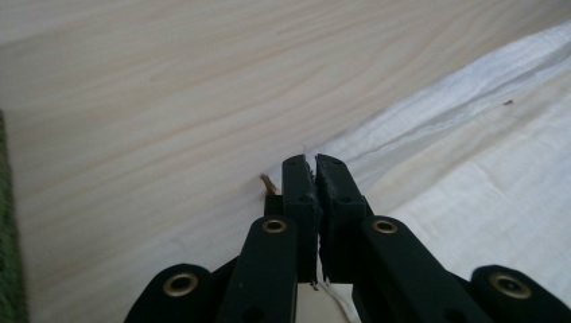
Tell me how far into the scene the spot at pixel (302, 288) sits, measured from the camera. I need it in millimeters.
131
How far from the camera would you say the spot at pixel (230, 230) is? I need it in millimeters.
144
Can you tell me whether the spot at pixel (212, 268) or the spot at pixel (563, 182) is closer to the camera?
spot at pixel (212, 268)
Could you work out the distance between the spot at pixel (212, 268) and the spot at pixel (284, 139)? I need it in millimeters.
81
The spot at pixel (434, 67) and the spot at pixel (302, 288): distance? I need it in millimeters.
184
The spot at pixel (230, 230) to the spot at pixel (563, 182), how far? I need it in millimeters.
190
